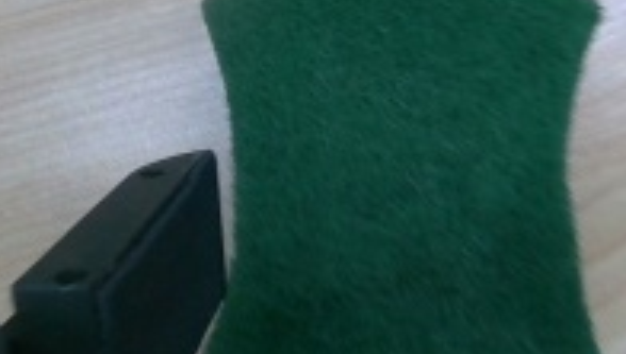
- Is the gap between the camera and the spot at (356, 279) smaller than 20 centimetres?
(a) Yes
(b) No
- a
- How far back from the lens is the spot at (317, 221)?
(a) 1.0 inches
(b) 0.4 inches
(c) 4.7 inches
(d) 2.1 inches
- c
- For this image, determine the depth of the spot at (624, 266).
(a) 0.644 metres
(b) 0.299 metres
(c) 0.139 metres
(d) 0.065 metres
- c
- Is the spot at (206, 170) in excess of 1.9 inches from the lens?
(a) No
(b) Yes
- b
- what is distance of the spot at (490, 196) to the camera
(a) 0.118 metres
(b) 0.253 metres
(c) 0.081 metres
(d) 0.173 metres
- a
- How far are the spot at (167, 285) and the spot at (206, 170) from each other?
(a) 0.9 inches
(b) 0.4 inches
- a
